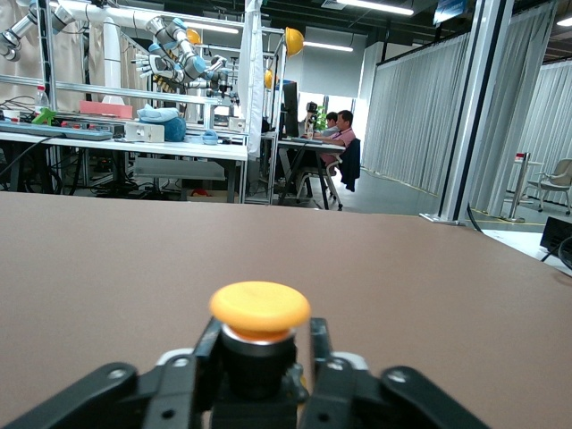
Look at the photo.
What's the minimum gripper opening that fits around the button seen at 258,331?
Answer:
4 centimetres
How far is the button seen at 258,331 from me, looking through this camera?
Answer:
12 centimetres
